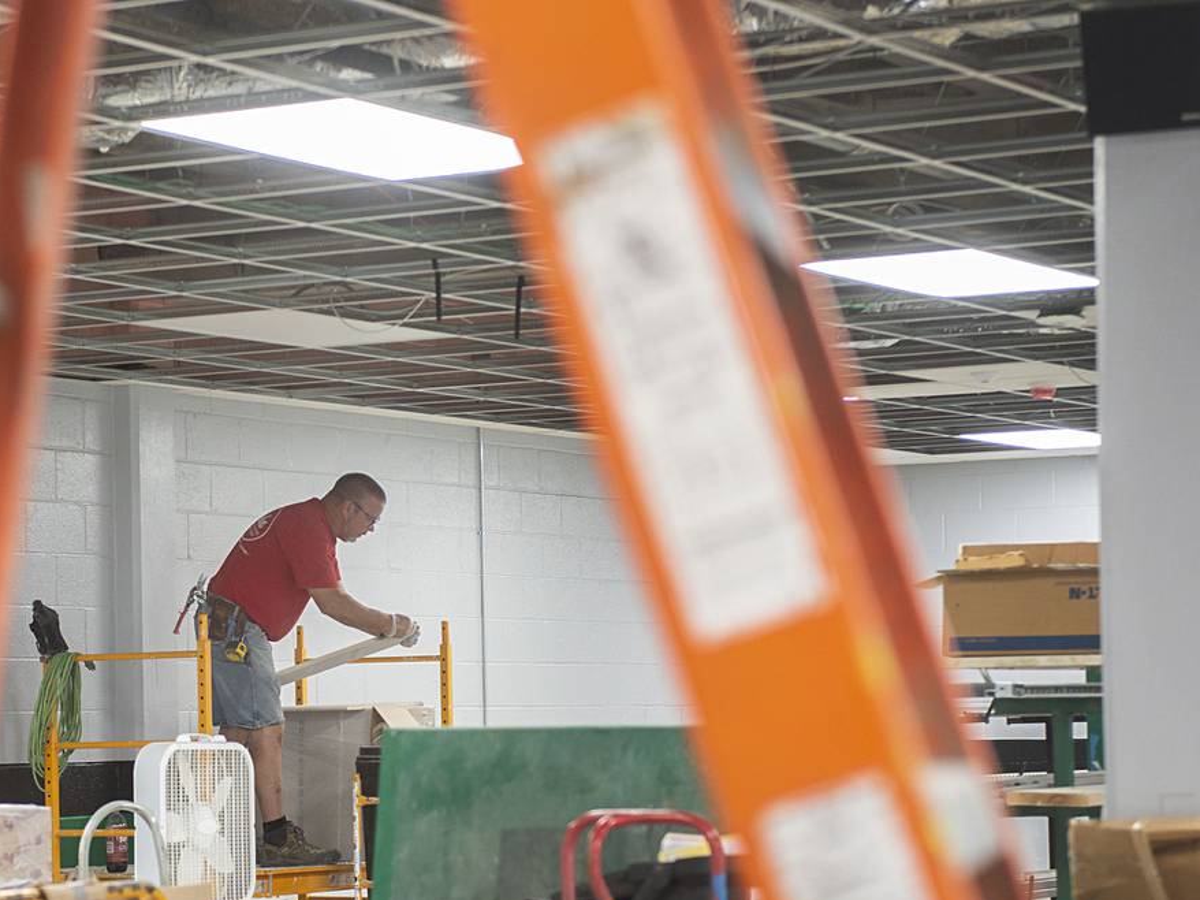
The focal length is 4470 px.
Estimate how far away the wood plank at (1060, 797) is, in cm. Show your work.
Endpoints: (1004, 801), (1104, 797)
Real span ≈ 25.2 cm
Span in the image = √((1104 − 1004)² + (801 − 797)²) = 100 px
Distance from the camera = focal length × real span ÷ span in the image = 4470 × 25.2 ÷ 100 = 1126.4 cm
